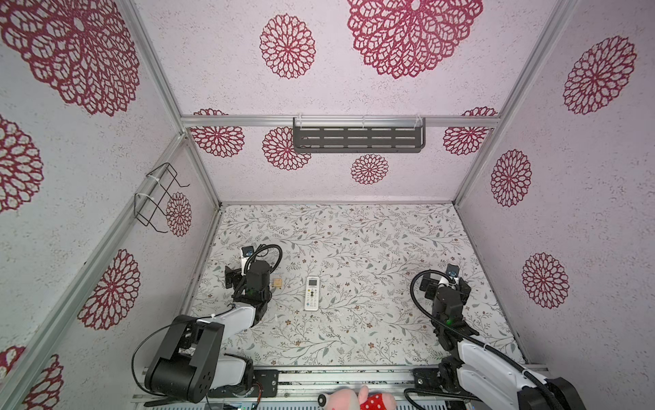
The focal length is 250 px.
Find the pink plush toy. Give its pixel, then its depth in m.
(341, 398), 0.674 m
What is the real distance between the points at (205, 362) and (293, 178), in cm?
87.2
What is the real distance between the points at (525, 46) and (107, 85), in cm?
119.9
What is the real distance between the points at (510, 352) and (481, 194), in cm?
63.3
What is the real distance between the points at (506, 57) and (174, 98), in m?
1.113
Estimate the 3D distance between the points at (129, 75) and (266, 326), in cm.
85.8
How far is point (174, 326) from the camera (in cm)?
46.1
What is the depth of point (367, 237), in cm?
110.4
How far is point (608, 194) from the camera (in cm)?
60.5
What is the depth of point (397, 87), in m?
0.874
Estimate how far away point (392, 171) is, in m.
1.160
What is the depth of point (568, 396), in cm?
42.7
